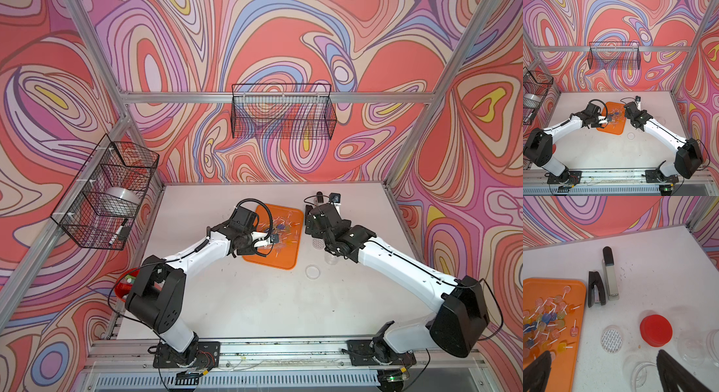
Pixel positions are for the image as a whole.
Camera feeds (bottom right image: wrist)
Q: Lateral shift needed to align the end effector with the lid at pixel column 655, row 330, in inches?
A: That's 4.7 in right.
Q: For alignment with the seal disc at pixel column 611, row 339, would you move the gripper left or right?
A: Right, as far as I can tell.
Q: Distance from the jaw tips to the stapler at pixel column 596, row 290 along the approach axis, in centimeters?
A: It's 22.6 cm.
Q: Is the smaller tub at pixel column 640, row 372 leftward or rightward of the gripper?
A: Hmm, right.
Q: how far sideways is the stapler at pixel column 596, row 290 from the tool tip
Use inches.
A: Probably 1.1 in left.
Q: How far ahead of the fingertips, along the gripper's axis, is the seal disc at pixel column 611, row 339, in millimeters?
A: Approx. 141 mm.
